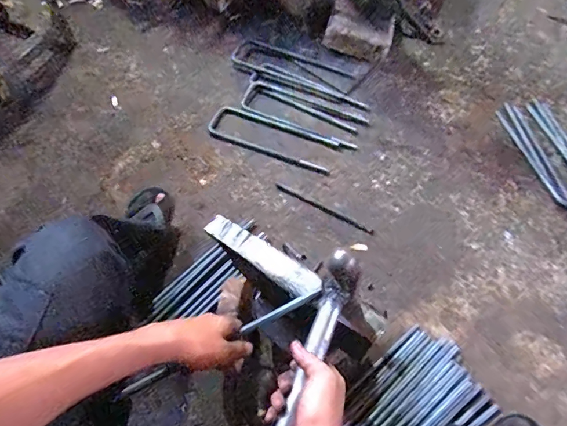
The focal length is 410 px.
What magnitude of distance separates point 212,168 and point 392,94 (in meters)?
0.592

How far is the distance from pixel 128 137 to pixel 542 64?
1.309 metres

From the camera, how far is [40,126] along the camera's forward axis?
3.858 ft

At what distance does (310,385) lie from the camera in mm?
417

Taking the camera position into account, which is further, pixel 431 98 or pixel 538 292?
pixel 431 98

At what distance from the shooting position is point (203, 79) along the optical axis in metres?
1.278

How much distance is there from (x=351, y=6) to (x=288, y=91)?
0.999 feet

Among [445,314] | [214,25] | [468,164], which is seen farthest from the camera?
[214,25]

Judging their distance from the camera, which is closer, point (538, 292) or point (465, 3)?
point (538, 292)

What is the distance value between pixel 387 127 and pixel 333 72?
249 mm

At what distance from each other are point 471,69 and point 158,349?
51.26 inches

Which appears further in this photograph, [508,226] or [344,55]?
[344,55]

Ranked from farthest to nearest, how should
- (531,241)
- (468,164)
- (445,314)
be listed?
(468,164) → (531,241) → (445,314)

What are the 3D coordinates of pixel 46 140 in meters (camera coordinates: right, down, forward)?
(-0.666, -0.204, 1.152)

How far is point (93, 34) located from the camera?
1.331 m

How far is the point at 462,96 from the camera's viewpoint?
126.9cm

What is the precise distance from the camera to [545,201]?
1.087 m

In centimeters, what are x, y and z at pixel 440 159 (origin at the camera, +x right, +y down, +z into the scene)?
(44.5, -15.2, 116.5)

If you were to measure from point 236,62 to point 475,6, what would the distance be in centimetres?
88.3

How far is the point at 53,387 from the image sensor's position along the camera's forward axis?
36.3 centimetres

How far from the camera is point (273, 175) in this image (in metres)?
1.104

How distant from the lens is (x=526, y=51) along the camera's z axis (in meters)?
1.350

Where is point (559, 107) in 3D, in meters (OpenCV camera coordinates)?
(0.837, -0.321, 1.245)
